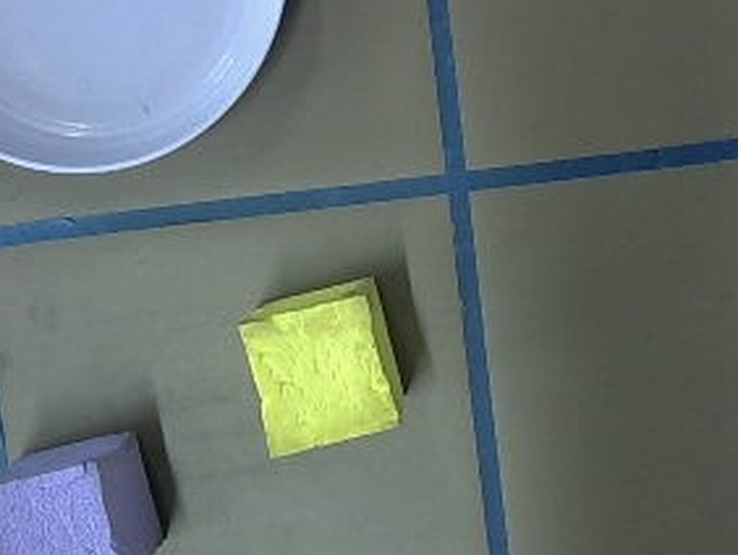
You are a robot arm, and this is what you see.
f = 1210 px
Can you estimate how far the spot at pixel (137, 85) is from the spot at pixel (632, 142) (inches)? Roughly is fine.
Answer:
roughly 9 in
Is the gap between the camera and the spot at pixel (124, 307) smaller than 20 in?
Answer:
no
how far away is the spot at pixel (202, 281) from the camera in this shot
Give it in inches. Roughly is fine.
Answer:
roughly 23 in
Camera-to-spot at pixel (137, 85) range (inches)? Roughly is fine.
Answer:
roughly 23 in
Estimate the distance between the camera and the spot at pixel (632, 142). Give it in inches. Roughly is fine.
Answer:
roughly 22 in
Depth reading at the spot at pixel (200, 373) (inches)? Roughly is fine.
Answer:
roughly 24 in
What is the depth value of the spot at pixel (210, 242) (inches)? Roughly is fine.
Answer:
roughly 23 in
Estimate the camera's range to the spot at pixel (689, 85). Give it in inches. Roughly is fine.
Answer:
roughly 22 in
